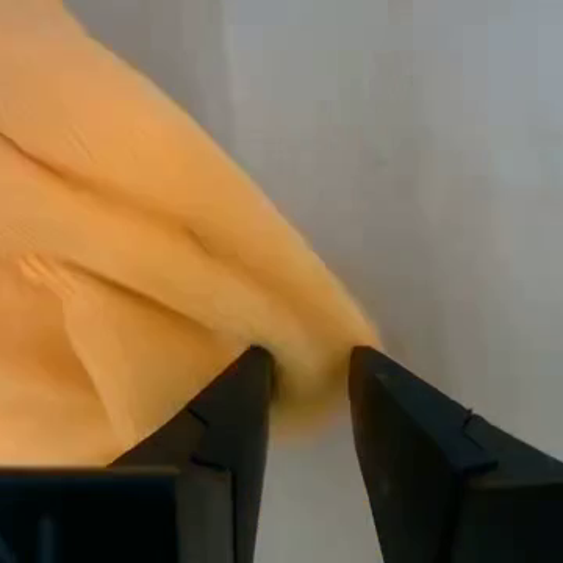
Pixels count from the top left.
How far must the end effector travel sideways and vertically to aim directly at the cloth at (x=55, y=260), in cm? Left by 5.6 cm, then up by 2.3 cm
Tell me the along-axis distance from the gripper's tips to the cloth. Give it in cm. 0.9 cm
